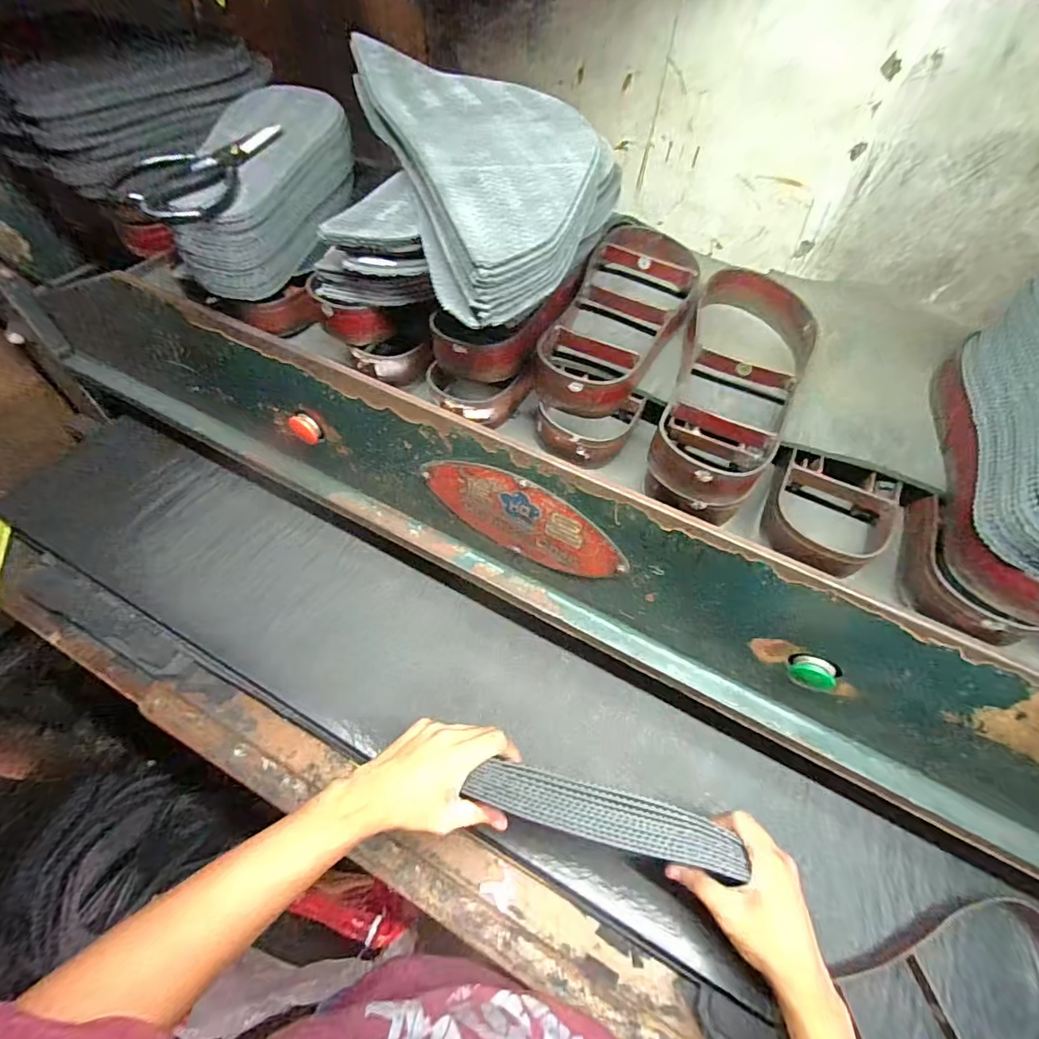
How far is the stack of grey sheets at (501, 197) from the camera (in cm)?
42.6
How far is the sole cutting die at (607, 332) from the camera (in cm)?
49.2
